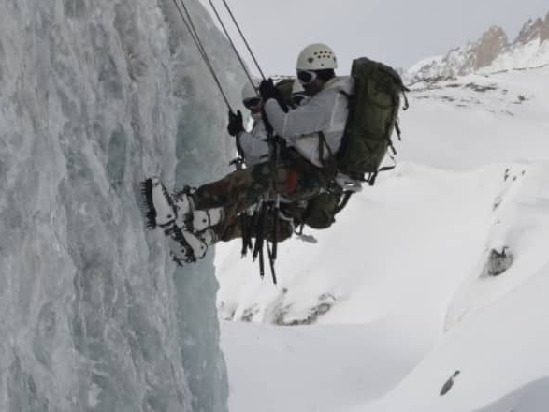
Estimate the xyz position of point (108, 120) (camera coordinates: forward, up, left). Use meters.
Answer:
(6.69, 0.73, 1.41)

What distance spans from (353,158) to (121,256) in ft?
6.79

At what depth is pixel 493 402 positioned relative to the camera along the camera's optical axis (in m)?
11.3

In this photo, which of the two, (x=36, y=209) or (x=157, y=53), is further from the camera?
(x=157, y=53)

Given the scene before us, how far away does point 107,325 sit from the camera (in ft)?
19.8

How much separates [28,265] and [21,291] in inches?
7.1

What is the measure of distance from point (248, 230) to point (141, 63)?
1.92m

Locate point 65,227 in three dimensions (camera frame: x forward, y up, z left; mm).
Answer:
(5437, -146, 1451)

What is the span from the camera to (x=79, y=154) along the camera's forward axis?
601 centimetres

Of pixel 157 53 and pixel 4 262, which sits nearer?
pixel 4 262

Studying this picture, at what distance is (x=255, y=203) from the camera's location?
22.4 feet

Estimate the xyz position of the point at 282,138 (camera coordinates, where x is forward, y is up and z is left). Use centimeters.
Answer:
(669, 58, -7)

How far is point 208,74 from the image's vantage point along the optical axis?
28.9 ft

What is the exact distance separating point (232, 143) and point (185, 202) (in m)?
3.26

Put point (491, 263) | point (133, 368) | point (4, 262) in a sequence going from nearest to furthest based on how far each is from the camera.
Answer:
point (4, 262) → point (133, 368) → point (491, 263)

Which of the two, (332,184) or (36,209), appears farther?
(332,184)

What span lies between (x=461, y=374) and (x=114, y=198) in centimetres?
890

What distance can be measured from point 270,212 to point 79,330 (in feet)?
7.07

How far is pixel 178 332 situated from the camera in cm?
857

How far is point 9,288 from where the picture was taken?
4.30 m

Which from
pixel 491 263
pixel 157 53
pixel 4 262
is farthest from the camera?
pixel 491 263

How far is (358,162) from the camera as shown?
6.52 metres

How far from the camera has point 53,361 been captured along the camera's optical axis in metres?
4.83
